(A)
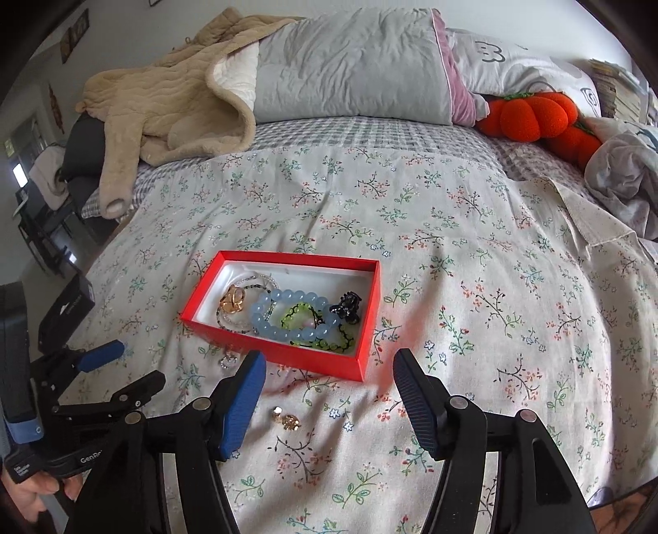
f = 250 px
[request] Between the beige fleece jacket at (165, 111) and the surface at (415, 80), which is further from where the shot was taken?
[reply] the beige fleece jacket at (165, 111)
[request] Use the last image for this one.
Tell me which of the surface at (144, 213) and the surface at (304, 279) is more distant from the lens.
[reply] the surface at (144, 213)
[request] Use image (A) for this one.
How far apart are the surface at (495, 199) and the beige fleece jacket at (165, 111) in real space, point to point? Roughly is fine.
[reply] about 1092 mm
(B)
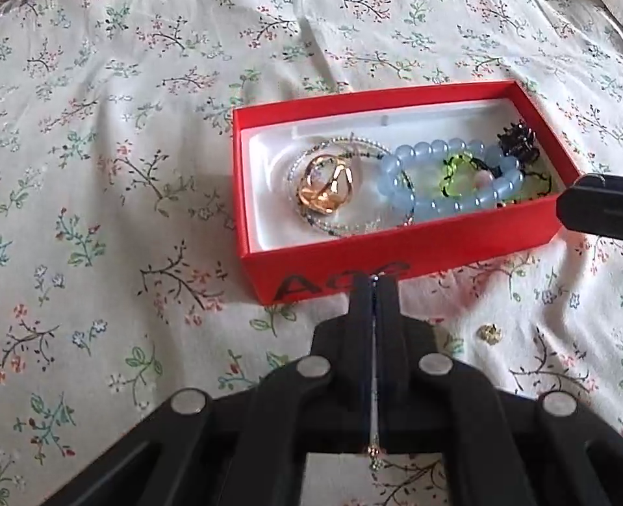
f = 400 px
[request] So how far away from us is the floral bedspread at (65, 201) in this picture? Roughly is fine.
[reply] about 239 mm
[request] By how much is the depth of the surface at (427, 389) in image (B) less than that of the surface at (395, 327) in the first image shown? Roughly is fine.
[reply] 166 mm
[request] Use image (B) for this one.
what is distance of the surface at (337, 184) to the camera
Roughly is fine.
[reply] about 204 mm
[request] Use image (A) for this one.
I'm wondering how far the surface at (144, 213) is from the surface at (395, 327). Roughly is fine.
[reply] about 681 mm
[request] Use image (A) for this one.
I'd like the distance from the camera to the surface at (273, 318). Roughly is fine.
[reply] about 224 mm
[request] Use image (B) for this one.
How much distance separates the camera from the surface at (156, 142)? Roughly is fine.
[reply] about 268 mm
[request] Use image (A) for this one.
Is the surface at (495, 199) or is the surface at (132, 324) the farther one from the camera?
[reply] the surface at (495, 199)
